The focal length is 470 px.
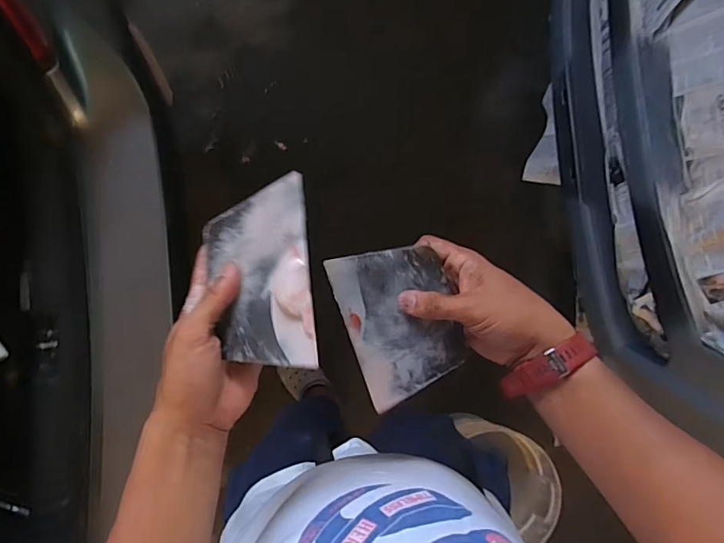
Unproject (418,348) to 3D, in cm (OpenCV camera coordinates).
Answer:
(5.1, 7.0, 43.2)

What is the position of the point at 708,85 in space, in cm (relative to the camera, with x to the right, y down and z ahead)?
(50.4, -27.2, 71.3)

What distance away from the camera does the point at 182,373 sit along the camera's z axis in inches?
13.44

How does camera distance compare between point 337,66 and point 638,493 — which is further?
point 337,66

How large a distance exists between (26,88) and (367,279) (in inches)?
26.75

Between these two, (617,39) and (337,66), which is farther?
(337,66)

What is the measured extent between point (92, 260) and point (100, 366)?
181mm

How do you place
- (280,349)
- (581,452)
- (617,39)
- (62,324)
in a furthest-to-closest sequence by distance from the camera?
(617,39)
(62,324)
(581,452)
(280,349)

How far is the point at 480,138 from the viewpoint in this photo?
1.332 metres

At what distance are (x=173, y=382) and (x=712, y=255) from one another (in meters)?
0.783

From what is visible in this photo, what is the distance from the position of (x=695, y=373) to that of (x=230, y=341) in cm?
78.6

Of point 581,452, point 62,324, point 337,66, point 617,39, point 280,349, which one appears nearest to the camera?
point 280,349

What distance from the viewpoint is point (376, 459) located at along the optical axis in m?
0.491

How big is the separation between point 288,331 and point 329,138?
46.54 inches

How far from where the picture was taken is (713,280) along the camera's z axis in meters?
0.737

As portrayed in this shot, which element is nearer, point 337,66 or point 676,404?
point 676,404

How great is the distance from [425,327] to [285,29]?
128.2 cm

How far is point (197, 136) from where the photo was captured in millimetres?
1437

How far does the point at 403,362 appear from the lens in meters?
0.432

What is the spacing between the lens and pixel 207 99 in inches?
56.71

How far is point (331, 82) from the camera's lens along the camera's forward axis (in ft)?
4.635

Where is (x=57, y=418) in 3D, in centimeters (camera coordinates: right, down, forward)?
(-49.2, 23.6, 74.0)

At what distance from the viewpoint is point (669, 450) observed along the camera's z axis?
1.172 feet
